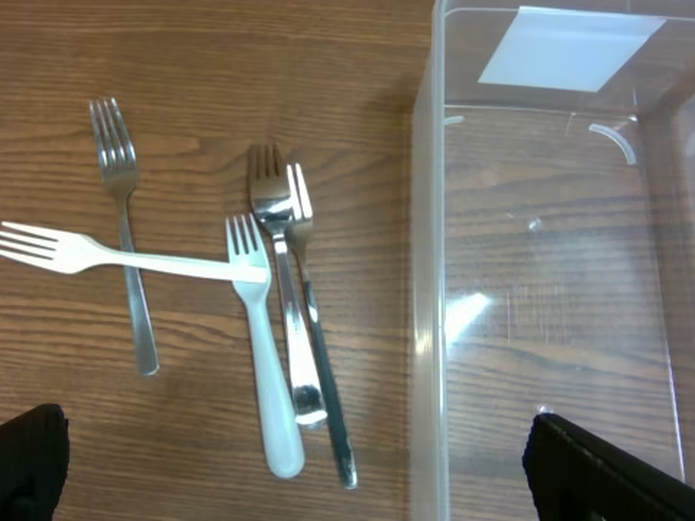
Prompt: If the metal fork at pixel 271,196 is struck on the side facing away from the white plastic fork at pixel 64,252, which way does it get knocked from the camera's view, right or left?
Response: Left.

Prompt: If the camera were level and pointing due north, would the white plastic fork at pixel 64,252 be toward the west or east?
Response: West.

